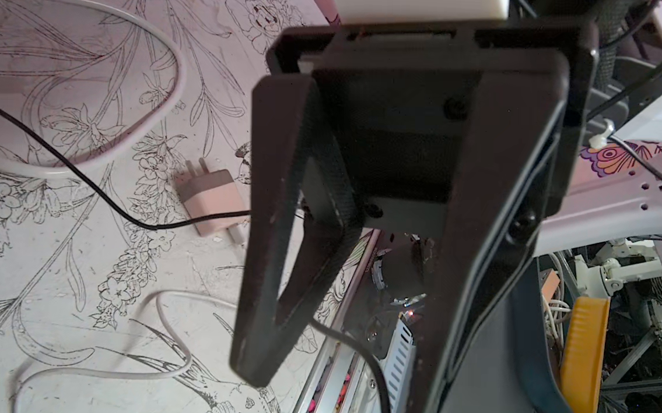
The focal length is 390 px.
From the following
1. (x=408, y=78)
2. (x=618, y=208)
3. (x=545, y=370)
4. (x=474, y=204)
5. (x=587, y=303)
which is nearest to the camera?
(x=474, y=204)

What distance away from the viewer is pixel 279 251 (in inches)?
4.19

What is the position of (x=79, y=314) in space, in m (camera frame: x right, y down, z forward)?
(-0.161, 0.068, 0.279)

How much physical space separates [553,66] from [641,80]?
0.127 m

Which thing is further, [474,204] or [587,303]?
[587,303]

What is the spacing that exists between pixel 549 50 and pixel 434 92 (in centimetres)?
3.1

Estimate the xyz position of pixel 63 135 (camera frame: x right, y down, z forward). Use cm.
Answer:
(-18.6, -4.5, 31.6)

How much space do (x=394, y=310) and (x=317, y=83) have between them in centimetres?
40.2

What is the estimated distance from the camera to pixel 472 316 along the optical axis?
108 mm

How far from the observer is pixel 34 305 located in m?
0.266

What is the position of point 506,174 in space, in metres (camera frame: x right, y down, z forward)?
(0.041, -0.007, 0.087)

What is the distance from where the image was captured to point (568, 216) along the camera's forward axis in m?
0.360

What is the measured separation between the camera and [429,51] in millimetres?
109

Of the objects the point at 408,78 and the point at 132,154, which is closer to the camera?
the point at 408,78

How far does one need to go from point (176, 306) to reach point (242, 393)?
86 mm

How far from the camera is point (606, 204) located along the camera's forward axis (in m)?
0.343

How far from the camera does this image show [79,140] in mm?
322

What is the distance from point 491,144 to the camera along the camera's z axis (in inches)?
3.59

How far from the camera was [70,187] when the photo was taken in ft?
1.003

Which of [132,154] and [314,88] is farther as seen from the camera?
[132,154]

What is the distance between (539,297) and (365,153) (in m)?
0.710

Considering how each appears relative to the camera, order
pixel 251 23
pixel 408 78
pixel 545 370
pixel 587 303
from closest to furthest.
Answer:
pixel 408 78
pixel 251 23
pixel 545 370
pixel 587 303

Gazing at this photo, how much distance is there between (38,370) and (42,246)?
0.240ft
